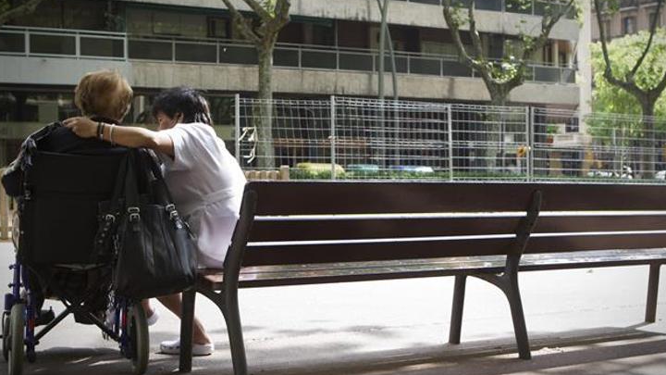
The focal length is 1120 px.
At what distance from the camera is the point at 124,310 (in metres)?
5.57

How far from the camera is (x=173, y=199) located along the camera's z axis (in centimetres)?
558

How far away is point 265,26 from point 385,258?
22.0m

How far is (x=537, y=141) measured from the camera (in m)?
21.4

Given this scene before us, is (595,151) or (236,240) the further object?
(595,151)

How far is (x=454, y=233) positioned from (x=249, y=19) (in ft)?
130

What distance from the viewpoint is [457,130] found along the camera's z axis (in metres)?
20.6

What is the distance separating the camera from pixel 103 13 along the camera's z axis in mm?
41017

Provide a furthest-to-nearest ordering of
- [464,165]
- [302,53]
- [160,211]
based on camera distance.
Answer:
1. [302,53]
2. [464,165]
3. [160,211]

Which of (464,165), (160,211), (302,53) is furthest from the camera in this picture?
(302,53)

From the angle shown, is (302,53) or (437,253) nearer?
(437,253)

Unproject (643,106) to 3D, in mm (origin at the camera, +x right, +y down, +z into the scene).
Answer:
(10526, -2762, 37970)

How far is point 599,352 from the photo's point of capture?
250 inches

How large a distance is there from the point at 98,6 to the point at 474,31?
14.7 meters

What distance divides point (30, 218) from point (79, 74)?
3472cm

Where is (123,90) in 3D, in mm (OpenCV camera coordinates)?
(-1020, -473, 5500)

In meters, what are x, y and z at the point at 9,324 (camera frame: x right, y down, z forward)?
(-1.56, 0.66, 5.45)

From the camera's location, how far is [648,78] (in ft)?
173

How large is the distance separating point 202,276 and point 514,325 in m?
1.79

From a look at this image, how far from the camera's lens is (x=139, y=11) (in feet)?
135

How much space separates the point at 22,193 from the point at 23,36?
3448cm

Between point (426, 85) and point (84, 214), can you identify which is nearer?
point (84, 214)

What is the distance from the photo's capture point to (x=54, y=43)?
38.5 metres
